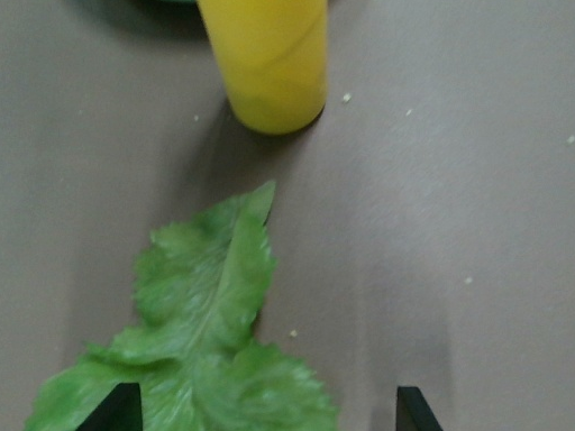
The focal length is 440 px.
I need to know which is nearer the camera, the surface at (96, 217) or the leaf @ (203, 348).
the leaf @ (203, 348)
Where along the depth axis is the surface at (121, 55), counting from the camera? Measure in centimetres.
around 23 centimetres
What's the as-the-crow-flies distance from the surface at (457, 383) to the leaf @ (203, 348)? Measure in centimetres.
around 10 centimetres
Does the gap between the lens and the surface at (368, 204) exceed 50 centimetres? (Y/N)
N
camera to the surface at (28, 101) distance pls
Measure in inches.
around 9 inches
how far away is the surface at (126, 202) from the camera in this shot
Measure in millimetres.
around 198 millimetres
